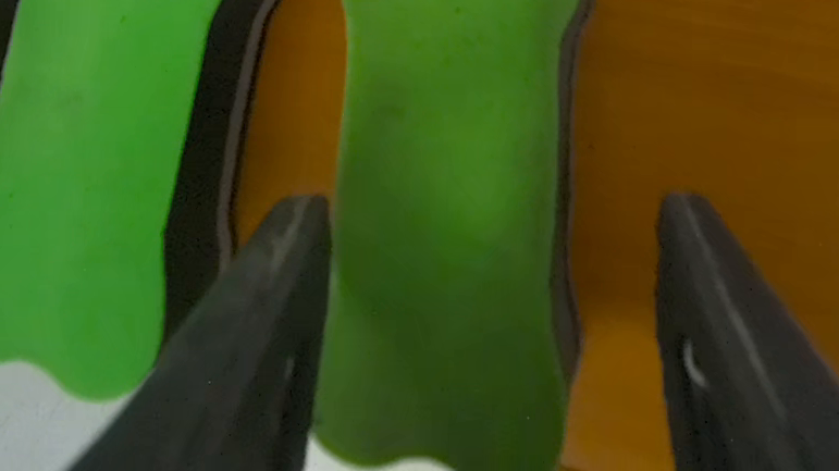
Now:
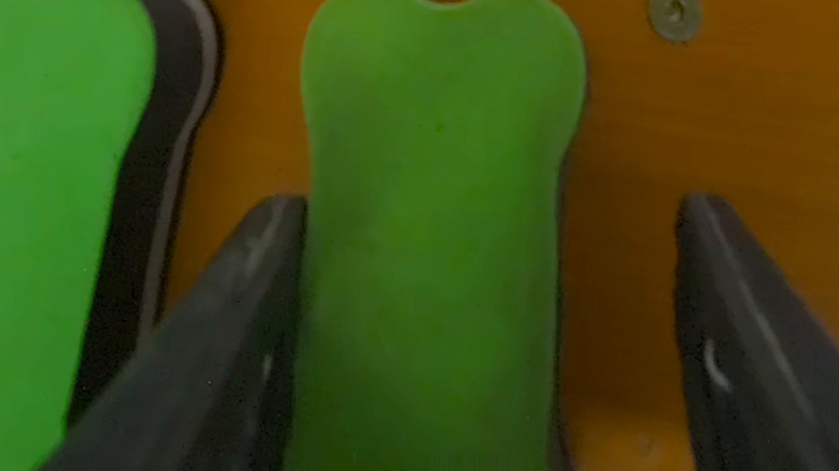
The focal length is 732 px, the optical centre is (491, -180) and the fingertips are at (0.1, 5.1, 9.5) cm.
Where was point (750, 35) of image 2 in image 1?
out of view
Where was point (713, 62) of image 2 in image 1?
out of view
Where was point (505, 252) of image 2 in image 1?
[515, 115]
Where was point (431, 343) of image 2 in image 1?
[459, 183]
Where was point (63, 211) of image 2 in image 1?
[156, 60]
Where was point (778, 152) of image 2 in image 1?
[786, 42]
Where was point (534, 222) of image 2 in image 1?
[540, 90]
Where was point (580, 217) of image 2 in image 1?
[582, 89]
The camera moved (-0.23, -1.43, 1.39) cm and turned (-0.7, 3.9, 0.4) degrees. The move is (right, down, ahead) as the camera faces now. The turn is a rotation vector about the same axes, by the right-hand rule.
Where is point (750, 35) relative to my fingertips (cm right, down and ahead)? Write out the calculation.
Same point in image 1: out of view, so can't triangulate
Estimated depth ≈ 11.1 cm
Right of the camera ≈ 3.9 cm
Down from the camera ≈ 3.0 cm
From the fingertips = (right, down, depth) − fingertips = (3.9, 3.0, 11.1) − (0.1, 5.1, 9.5) = (3.8, -2.1, 1.6) cm
Would the fingertips close on that exact spot? no
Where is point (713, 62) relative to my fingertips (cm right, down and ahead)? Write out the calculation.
Same point in image 1: out of view, so can't triangulate
Estimated depth ≈ 11.1 cm
Right of the camera ≈ 3.4 cm
Down from the camera ≈ 3.4 cm
From the fingertips = (right, down, depth) − fingertips = (3.4, 3.4, 11.1) − (0.1, 5.1, 9.5) = (3.3, -1.7, 1.6) cm
Would the fingertips close on that exact spot? no
